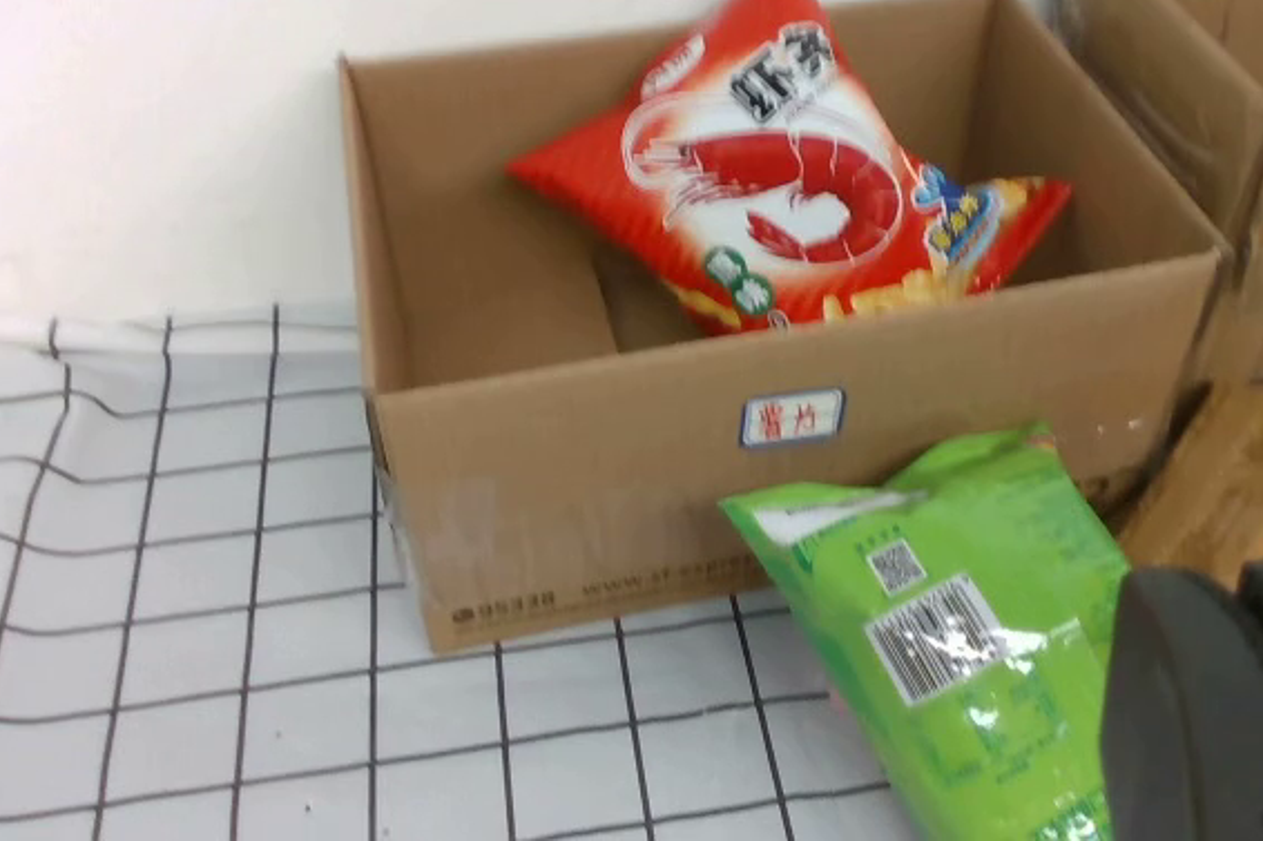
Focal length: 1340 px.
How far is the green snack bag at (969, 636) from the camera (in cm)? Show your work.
Physical size ~ 10.2 cm
Opposite edges: (852, 709), (1116, 546)
Size in pixels = sqrt((1116 - 852)**2 + (709 - 546)**2) = 310 px
Distance = focal length * physical size / size in pixels = 1340 * 10.2 / 310 = 44.1 cm
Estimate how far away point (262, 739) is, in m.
0.511
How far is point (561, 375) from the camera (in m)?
0.442
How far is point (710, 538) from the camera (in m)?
0.523
